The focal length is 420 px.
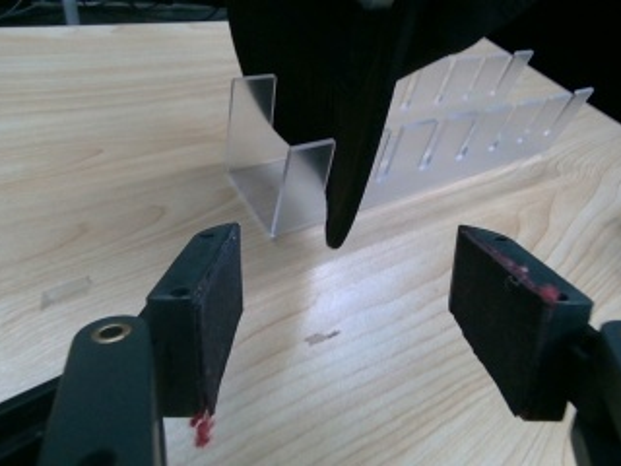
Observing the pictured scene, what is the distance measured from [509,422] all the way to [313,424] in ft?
0.326

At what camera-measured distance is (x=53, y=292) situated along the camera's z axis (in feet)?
0.651

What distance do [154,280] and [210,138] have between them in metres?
0.127

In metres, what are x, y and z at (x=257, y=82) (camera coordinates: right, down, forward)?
(-0.031, -0.087, 0.242)

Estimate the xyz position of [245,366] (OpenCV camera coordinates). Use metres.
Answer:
(-0.030, 0.062, 0.195)

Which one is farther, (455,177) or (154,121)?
(455,177)

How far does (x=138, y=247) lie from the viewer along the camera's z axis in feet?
0.742

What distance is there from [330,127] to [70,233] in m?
0.149

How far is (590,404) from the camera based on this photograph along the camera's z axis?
6.5 centimetres

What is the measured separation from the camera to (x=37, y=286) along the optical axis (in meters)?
0.199

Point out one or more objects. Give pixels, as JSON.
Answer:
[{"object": "clear acrylic rack", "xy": [284, 175]}]

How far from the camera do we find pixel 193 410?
0.074 metres

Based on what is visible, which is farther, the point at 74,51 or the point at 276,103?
the point at 74,51

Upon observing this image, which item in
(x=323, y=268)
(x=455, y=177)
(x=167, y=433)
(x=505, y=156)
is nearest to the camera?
(x=167, y=433)

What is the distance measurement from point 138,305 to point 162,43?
275mm

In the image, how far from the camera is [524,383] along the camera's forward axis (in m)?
0.074

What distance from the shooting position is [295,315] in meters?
0.219

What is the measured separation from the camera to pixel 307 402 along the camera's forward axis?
0.190m
